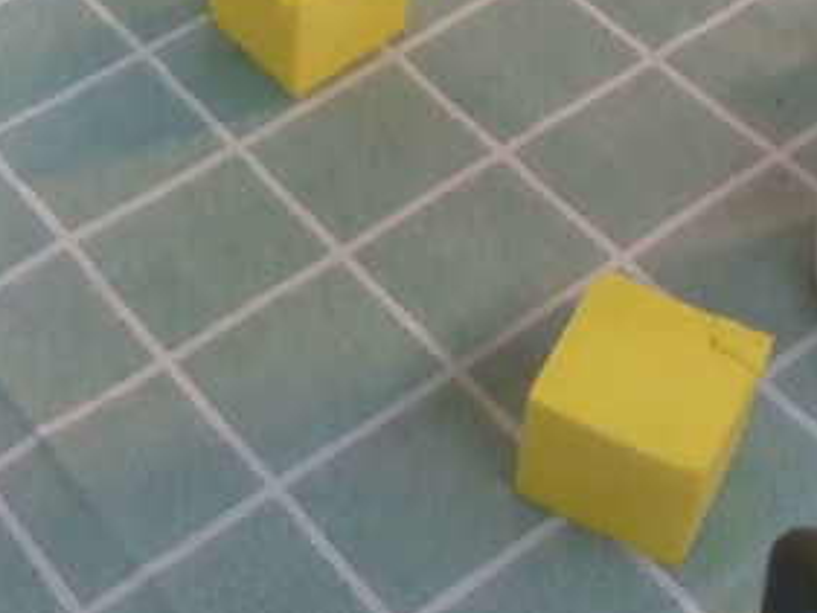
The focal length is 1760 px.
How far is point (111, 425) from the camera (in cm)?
37.6
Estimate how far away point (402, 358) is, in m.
0.381
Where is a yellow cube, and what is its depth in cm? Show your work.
Pixel: (641, 402)
Opposite edges: (586, 523), (685, 307)
Apparent size = sqrt((685 - 586)^2 + (523 - 307)^2) = 238 px
Actual size: about 4.7 cm
Depth = focal length * actual size / apparent size = 1760 * 4.7 / 238 = 34.8 cm
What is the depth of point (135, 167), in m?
0.422
